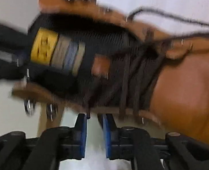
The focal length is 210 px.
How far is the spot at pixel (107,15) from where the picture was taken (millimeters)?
170 mm
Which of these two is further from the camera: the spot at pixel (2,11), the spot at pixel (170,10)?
The spot at pixel (2,11)
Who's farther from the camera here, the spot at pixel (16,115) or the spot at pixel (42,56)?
The spot at pixel (16,115)
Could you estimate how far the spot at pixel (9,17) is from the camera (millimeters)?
1437 mm
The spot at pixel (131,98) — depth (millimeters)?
180 mm
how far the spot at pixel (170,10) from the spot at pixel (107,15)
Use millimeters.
135 mm
